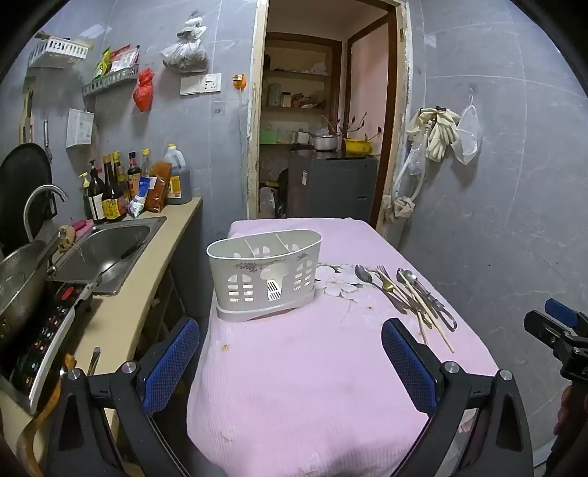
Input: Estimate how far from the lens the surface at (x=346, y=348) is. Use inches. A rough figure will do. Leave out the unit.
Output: 13
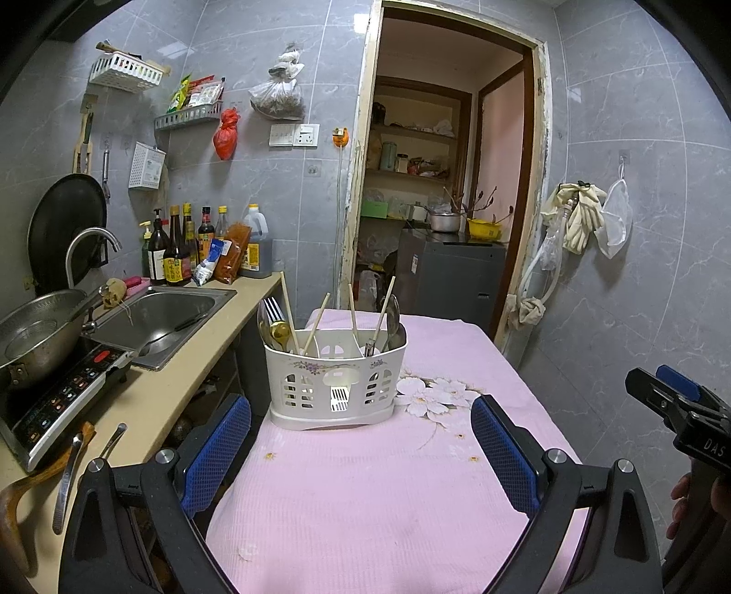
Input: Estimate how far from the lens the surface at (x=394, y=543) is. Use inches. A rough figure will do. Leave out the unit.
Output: 9
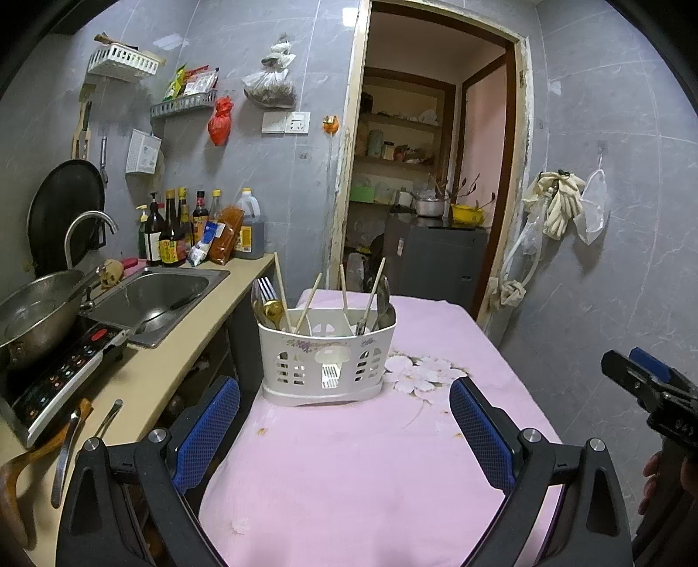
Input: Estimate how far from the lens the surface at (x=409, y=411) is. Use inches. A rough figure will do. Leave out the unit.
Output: 15
